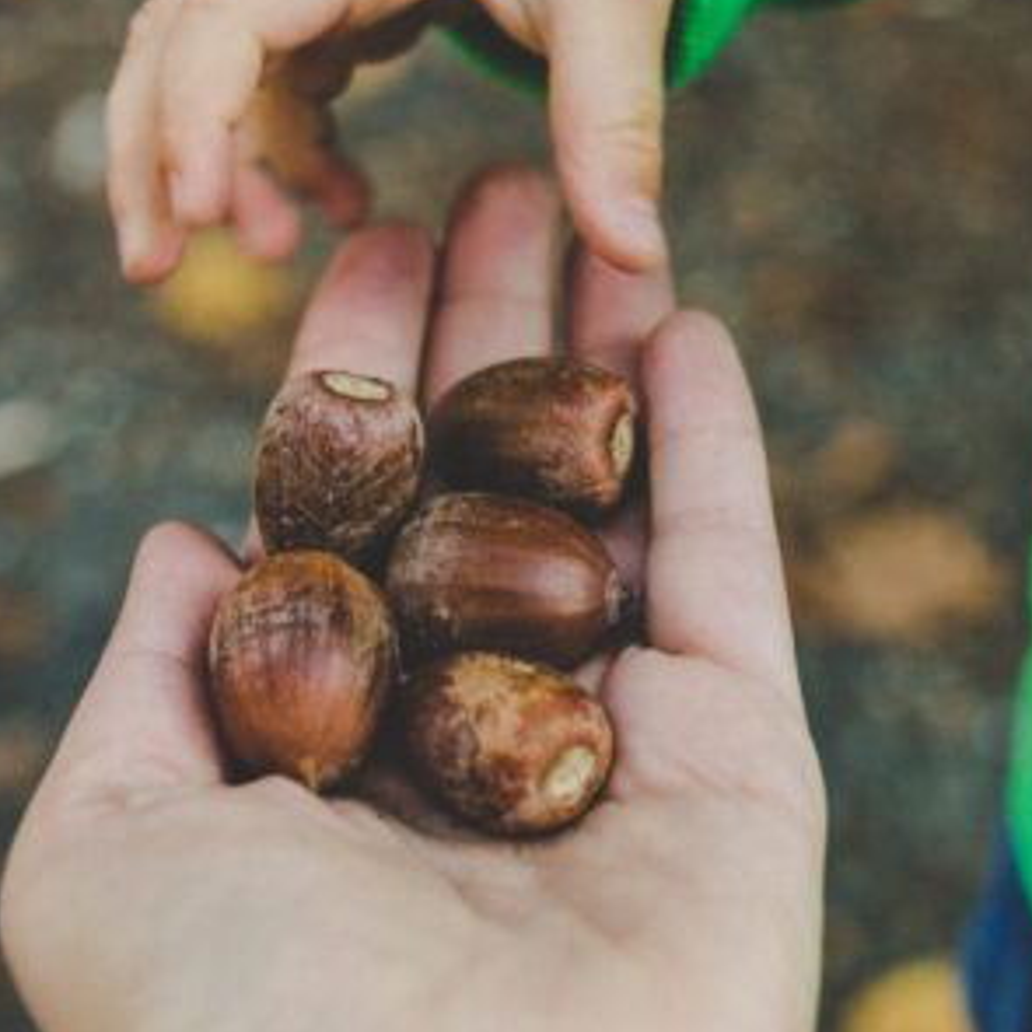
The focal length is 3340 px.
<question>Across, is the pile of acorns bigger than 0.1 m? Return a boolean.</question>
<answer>False</answer>
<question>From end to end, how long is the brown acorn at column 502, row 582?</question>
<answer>0.028 m.</answer>
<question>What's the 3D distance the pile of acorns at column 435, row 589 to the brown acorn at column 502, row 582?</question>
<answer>0.012 m.</answer>
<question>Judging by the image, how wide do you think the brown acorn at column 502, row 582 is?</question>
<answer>0.017 m.</answer>
